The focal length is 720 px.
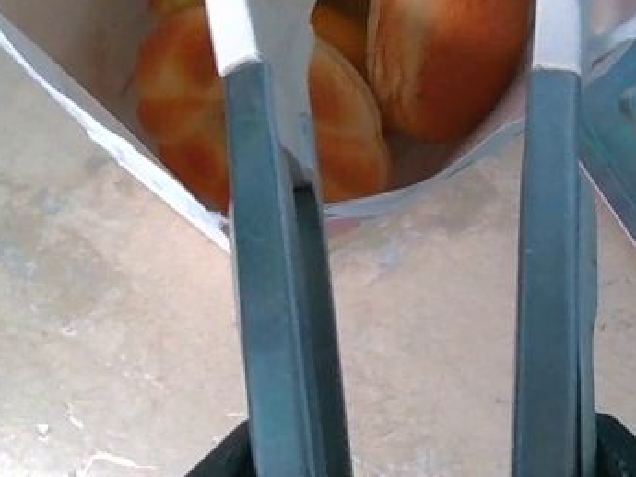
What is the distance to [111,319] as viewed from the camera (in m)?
0.381

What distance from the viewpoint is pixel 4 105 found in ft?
1.299

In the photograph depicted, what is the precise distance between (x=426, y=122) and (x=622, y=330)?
19.3 cm

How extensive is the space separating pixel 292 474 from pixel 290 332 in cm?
1.6

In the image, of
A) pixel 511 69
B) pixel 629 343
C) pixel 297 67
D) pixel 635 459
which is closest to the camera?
pixel 635 459

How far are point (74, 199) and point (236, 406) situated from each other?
0.134 metres

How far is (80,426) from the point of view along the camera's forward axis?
37.5cm

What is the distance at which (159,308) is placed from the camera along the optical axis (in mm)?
380

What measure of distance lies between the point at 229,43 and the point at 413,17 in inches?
5.49

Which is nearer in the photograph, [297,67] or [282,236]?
[282,236]

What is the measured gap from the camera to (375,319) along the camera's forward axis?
0.375 m

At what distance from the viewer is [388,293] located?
1.236 feet

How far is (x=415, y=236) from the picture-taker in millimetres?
380

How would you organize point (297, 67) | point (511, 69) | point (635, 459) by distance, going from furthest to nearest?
point (511, 69), point (297, 67), point (635, 459)

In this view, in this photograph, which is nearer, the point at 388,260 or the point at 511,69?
the point at 511,69

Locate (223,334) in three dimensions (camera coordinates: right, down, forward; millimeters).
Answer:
(-46, 48, 377)

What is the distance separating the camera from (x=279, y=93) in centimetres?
10.0

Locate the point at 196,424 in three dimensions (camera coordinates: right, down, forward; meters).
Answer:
(-0.059, 0.092, 0.373)

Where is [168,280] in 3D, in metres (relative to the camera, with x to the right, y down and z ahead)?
(-0.075, 0.021, 0.382)

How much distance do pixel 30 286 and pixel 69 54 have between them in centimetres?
14.6

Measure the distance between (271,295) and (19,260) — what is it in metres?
0.331

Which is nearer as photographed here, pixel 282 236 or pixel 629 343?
pixel 282 236

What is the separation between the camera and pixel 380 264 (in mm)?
379
